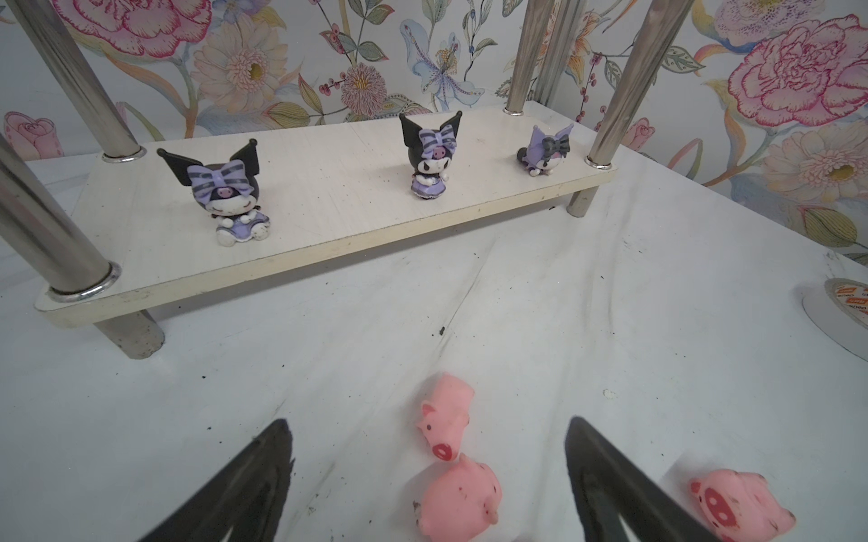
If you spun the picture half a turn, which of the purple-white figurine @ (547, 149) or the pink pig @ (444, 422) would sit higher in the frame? The pink pig.
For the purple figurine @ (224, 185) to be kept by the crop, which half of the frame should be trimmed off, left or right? Right.
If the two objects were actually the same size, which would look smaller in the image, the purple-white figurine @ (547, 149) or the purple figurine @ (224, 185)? The purple-white figurine.
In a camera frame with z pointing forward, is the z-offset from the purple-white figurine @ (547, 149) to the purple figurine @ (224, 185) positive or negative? Negative.
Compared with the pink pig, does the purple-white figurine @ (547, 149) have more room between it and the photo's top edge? No.
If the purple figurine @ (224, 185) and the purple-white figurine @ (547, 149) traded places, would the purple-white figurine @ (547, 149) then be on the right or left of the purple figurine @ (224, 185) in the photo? Left.
